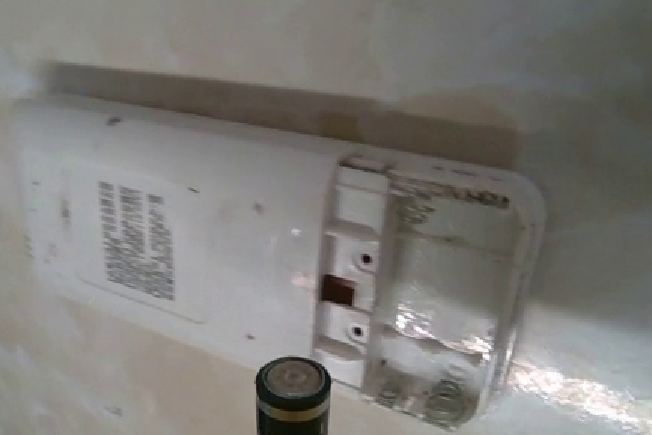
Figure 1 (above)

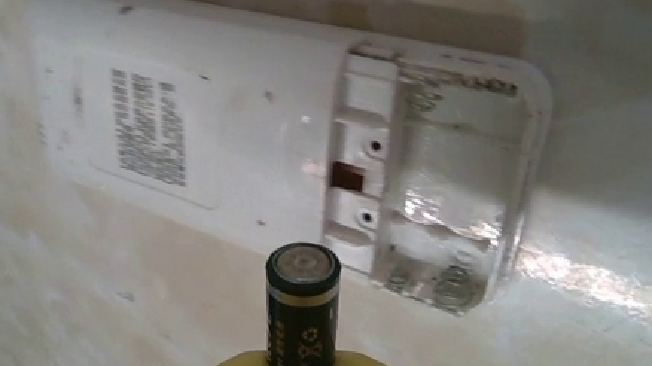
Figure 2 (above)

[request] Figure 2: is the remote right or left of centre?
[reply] Left
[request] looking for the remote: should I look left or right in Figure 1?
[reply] Left
